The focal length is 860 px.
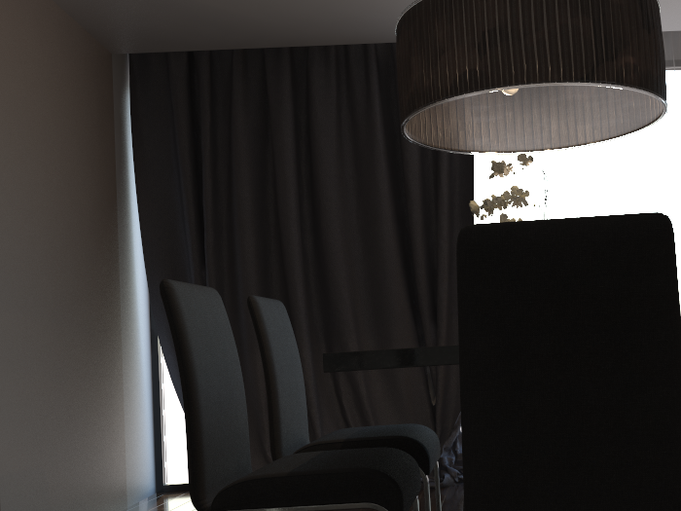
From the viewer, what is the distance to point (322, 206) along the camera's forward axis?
510cm

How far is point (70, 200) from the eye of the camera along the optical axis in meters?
4.39

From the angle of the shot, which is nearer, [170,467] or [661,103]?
[661,103]

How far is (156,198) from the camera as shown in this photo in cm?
531

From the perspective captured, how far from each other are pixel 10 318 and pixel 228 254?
1625mm

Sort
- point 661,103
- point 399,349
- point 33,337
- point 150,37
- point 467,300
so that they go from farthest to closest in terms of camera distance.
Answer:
point 150,37 → point 33,337 → point 661,103 → point 399,349 → point 467,300

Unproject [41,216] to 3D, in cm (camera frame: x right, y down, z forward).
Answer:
(-130, -17, 407)

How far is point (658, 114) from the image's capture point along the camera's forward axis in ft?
8.17

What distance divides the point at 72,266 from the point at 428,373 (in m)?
2.05

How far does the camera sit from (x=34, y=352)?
3902 mm

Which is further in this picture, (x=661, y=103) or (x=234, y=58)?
(x=234, y=58)

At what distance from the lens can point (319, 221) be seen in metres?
5.11

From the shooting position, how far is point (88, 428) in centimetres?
439

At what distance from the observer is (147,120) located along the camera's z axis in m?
5.36

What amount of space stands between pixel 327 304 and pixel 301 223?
0.50 meters

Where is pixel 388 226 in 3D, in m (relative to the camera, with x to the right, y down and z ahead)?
(0.29, -0.17, 5.07)

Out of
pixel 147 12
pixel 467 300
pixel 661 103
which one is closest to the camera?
pixel 467 300

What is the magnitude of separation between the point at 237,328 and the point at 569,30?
3259 millimetres

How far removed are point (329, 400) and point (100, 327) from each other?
129 cm

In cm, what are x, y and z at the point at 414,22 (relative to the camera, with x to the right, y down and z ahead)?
(21, -65, 240)

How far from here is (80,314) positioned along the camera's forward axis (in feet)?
14.4

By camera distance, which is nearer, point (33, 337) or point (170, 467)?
point (33, 337)

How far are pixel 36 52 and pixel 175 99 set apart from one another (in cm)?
118
